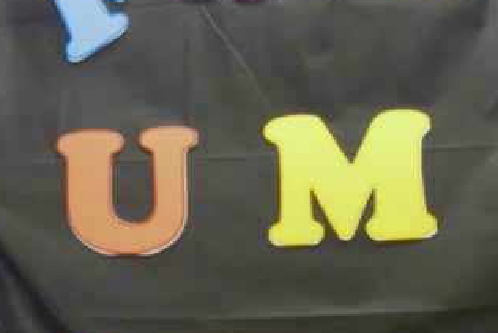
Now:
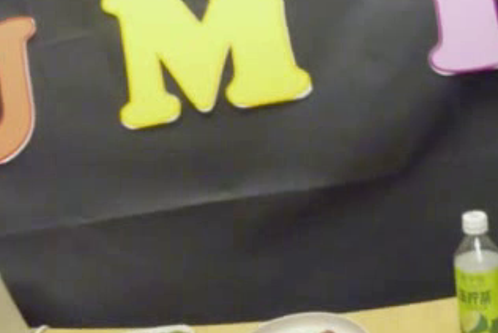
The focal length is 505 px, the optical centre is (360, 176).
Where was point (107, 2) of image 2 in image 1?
[269, 131]
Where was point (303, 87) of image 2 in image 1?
[430, 229]
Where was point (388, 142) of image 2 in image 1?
[494, 277]
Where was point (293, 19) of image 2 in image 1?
[428, 171]
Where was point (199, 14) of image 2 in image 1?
[350, 156]
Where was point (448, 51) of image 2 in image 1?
out of view
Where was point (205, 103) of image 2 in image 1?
[346, 233]
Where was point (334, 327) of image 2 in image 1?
out of view
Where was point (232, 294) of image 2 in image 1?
out of view
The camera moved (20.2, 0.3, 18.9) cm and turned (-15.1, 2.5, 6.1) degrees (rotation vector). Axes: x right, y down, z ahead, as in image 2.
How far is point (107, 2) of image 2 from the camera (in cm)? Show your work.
In image 1: (269, 131)
Lens distortion: too large to triangulate
Depth by eye: about 79.8 cm
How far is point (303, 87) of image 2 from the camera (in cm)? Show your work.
In image 1: (430, 229)
Lens distortion: too large to triangulate
Depth by eye: about 87.7 cm
